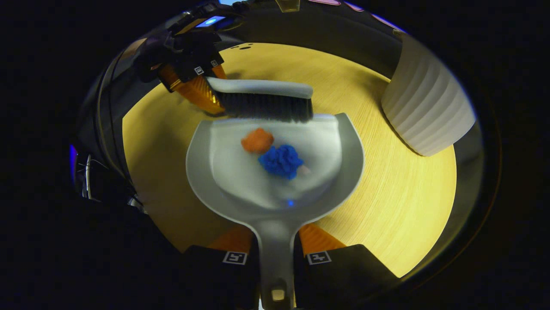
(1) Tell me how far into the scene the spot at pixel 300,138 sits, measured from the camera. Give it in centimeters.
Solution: 17.2
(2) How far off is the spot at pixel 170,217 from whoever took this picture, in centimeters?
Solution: 14.9
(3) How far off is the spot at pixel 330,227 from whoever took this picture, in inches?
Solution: 5.3
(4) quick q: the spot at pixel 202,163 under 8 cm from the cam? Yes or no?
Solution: No.
